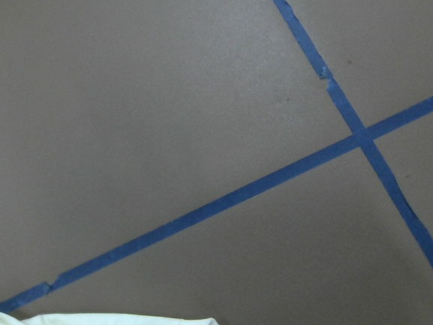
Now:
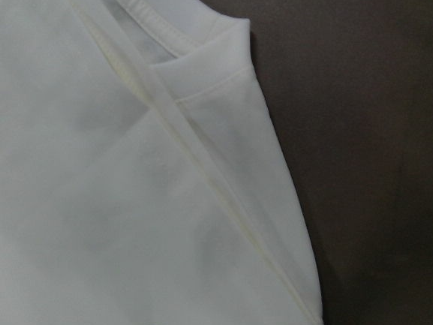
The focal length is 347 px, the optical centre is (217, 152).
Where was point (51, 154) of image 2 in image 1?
out of view
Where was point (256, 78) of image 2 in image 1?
out of view
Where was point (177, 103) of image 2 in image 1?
out of view
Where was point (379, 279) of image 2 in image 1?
out of view
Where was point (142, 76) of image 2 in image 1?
out of view
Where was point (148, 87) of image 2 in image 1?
out of view
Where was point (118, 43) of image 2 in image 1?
out of view
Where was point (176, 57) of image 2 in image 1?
out of view
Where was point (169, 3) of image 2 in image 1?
out of view
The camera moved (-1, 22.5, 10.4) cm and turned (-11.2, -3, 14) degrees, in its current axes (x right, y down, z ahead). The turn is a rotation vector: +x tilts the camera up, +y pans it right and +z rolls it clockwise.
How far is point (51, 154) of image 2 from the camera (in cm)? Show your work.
Same point in image 1: out of view, so can't triangulate
Depth ≈ 19.0 cm
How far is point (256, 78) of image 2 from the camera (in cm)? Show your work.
Same point in image 1: out of view, so can't triangulate
Depth ≈ 16.0 cm
